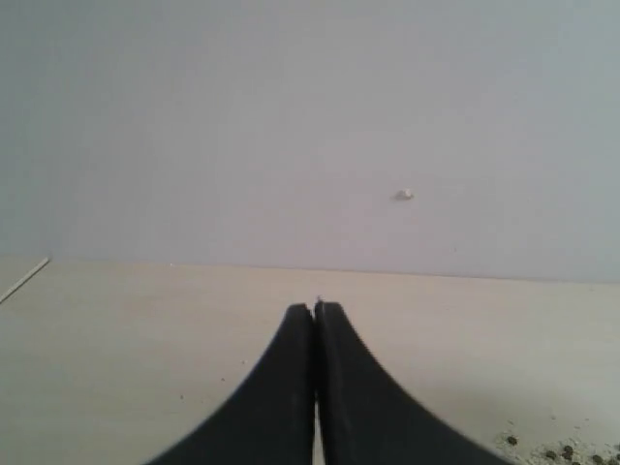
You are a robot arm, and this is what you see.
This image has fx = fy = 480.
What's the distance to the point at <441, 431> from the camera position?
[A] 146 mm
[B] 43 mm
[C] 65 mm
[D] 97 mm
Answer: C
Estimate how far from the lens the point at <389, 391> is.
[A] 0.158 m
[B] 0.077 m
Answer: B
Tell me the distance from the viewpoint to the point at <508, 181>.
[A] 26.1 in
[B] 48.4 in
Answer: A
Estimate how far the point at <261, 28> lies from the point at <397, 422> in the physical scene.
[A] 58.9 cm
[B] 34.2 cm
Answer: A
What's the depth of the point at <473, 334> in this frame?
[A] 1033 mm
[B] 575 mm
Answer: B
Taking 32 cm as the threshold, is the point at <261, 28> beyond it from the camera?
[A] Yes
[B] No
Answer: A
